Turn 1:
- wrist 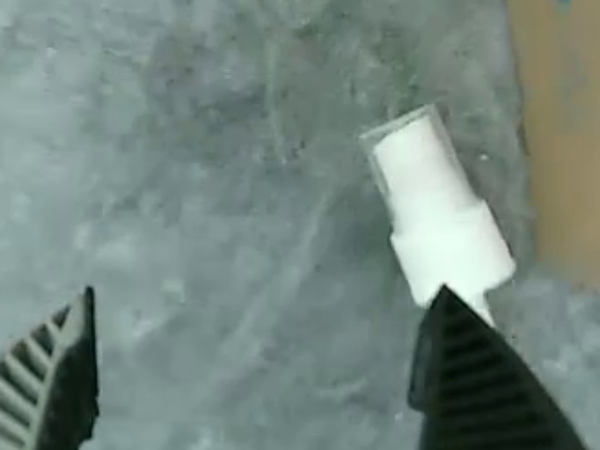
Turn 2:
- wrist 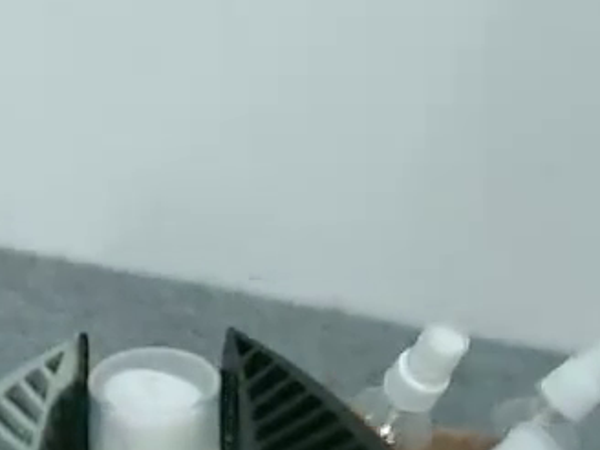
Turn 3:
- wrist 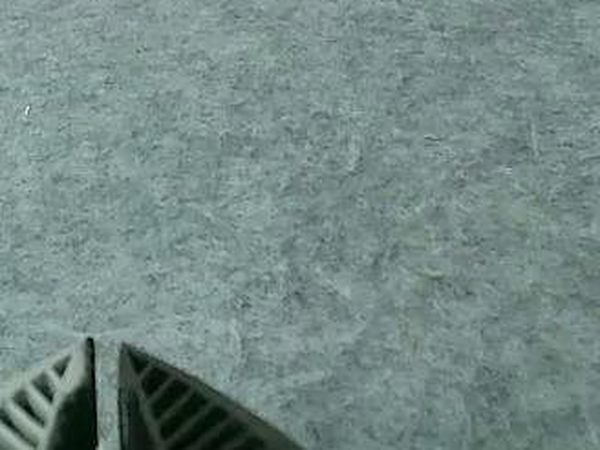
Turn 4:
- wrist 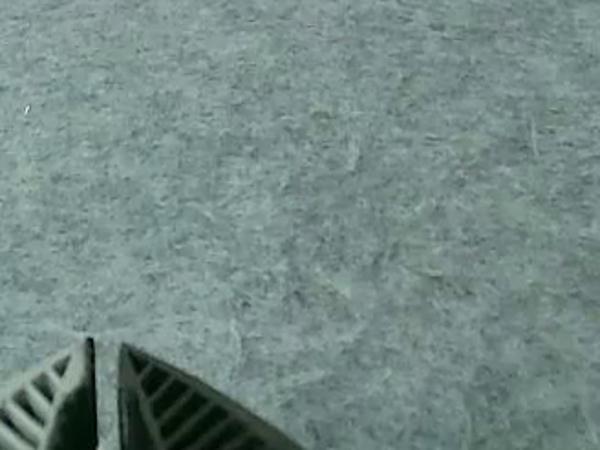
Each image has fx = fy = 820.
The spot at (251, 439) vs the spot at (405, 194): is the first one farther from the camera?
no

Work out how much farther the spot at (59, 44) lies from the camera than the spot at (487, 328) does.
~7.9 centimeters

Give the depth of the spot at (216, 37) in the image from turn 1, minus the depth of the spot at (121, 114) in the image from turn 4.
-10.4 centimeters

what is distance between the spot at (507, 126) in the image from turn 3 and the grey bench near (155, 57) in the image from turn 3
~13.1 centimeters

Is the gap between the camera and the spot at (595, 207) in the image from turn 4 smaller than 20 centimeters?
no

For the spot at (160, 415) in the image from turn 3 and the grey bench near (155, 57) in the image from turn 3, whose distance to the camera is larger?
the grey bench near (155, 57) in the image from turn 3

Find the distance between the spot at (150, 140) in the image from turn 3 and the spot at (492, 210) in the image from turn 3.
~11.6 centimeters

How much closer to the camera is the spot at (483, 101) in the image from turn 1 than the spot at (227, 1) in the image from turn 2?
25.2 centimeters

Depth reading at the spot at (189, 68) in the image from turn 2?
~47.2 centimeters

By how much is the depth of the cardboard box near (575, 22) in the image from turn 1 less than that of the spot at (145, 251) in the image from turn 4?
8.1 centimeters

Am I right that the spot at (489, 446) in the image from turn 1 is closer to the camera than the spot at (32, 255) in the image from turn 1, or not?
yes

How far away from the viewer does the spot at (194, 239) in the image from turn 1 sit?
~18.8 centimeters

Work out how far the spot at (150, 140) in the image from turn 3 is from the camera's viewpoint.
~28.7 centimeters

